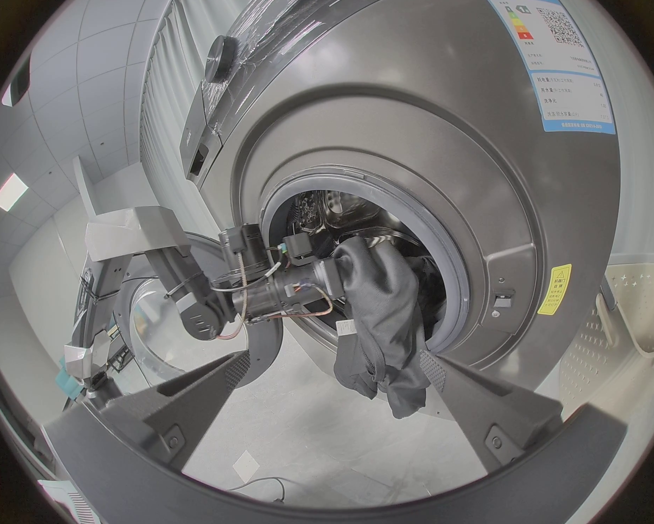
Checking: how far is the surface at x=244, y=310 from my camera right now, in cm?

20.2 cm.

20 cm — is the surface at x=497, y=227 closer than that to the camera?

Yes.

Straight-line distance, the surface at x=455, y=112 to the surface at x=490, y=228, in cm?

8.6 cm.

